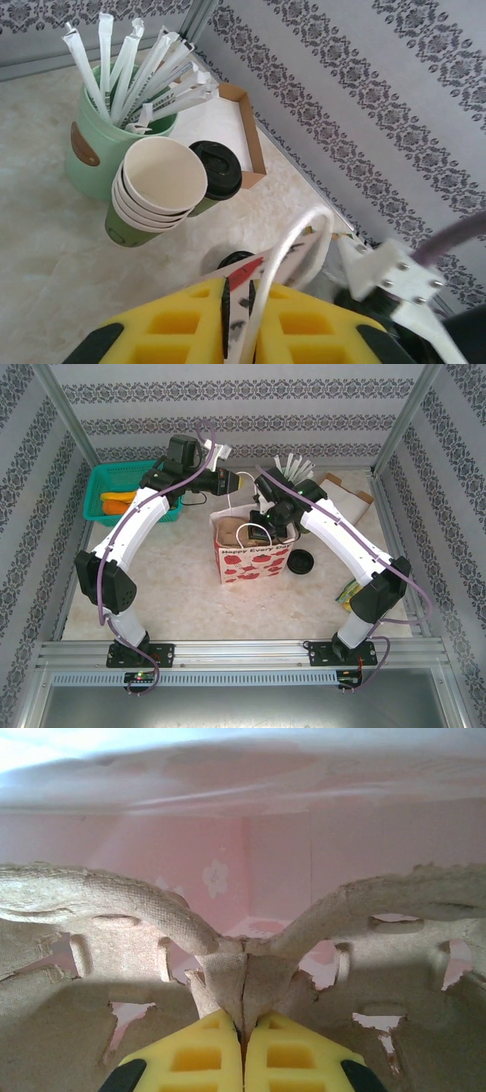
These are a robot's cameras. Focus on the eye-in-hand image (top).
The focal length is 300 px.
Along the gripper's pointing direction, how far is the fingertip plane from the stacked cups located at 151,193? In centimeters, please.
23.0
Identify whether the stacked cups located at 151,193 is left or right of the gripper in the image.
left
